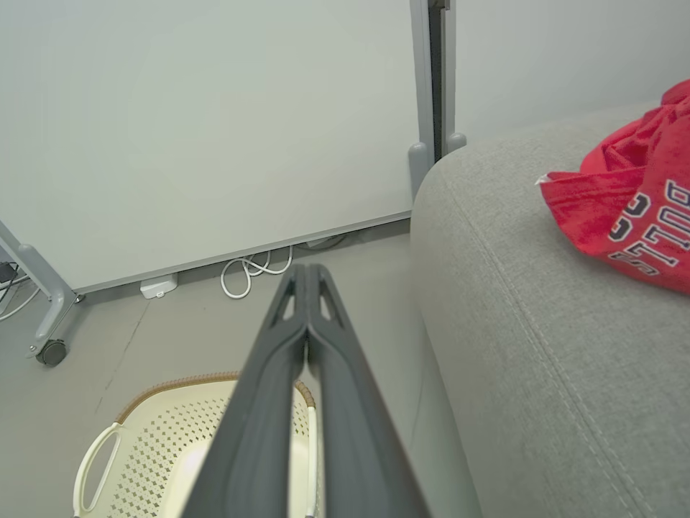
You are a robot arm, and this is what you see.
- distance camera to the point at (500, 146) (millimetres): 441
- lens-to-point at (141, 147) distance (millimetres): 671
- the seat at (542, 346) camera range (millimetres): 251
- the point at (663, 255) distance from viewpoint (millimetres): 222
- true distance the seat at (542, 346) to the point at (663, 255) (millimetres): 89
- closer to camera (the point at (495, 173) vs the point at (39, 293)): point at (495, 173)
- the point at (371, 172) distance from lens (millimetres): 781
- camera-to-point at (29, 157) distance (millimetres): 646
